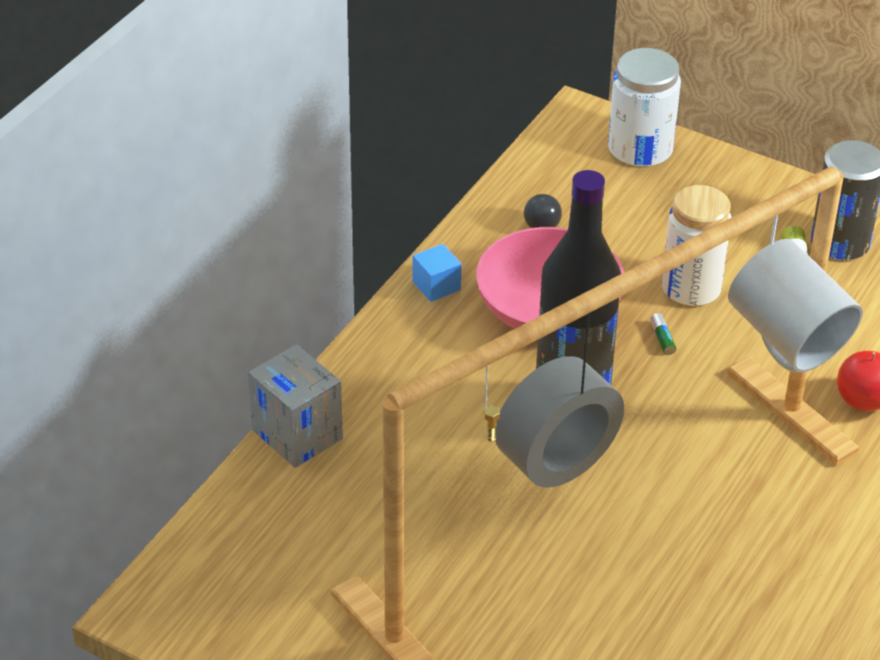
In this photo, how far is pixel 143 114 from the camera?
7.641ft

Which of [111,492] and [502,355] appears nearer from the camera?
[502,355]

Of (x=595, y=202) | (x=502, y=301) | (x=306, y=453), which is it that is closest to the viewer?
(x=595, y=202)

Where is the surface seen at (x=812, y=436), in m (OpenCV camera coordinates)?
(0.371, 0.106, 2.101)

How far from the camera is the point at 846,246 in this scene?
229.1 cm

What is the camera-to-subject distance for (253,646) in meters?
1.916

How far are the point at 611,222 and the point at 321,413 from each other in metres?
0.473

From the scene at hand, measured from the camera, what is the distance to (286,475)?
6.790 ft

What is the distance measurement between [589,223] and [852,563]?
410 millimetres

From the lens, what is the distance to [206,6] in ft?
7.758

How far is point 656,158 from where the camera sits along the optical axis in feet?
7.920

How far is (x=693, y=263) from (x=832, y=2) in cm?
44.5

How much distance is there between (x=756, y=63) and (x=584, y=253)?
698mm

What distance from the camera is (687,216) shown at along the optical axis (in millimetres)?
2174

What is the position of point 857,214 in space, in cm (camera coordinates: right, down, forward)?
(44.7, -12.4, 226.0)

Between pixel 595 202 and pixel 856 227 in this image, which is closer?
pixel 595 202

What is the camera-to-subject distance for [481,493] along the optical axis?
2.055 m
